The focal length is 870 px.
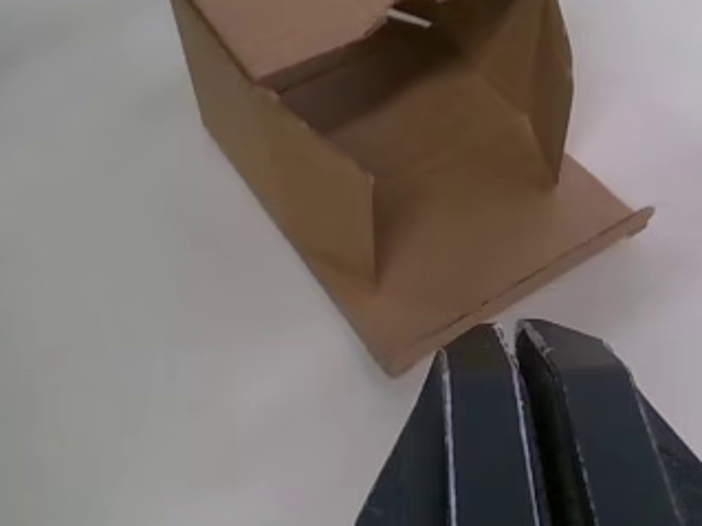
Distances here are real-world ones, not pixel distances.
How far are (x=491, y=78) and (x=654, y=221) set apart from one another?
7.9 centimetres

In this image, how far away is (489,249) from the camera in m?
0.269

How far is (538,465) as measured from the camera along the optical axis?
0.227ft

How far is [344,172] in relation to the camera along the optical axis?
0.789 feet

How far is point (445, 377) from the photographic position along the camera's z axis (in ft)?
0.257

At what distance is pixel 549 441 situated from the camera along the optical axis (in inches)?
2.81

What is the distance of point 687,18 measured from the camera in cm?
33.9

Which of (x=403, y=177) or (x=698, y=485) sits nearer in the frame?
(x=698, y=485)

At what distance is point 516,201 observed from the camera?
280mm

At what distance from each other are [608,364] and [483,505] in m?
0.021

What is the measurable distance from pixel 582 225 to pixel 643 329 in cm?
4.0

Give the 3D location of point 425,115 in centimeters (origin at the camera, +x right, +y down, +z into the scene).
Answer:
(2.7, -5.2, 31.0)

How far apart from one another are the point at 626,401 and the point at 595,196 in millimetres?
217

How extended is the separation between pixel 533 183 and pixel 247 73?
0.101 meters

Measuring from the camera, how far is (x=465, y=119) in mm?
306

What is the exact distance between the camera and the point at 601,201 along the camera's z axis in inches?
10.91

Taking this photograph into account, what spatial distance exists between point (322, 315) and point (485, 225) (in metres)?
0.059

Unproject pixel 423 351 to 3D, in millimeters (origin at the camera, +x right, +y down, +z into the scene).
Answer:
(21, 26, 250)

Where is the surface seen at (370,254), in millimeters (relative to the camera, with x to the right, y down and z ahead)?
(6, -2, 256)
